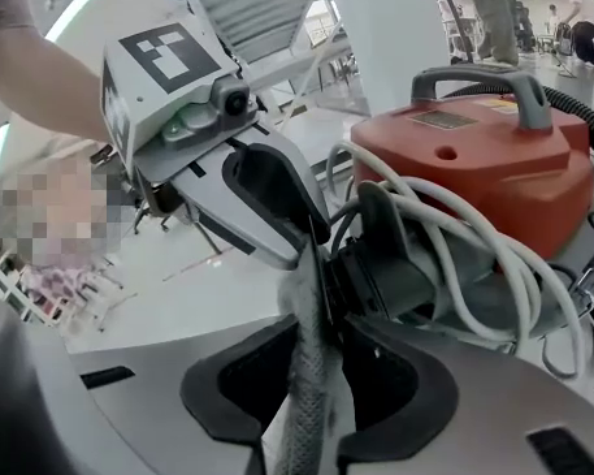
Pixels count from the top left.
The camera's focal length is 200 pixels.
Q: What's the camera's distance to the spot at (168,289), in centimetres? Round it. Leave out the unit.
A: 96
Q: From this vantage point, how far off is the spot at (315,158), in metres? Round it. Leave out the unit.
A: 0.84
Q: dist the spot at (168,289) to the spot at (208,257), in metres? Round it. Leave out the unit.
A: 0.29
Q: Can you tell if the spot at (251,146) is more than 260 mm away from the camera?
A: no
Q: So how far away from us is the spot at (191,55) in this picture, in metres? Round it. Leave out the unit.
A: 0.10
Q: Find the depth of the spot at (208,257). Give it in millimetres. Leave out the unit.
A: 1000
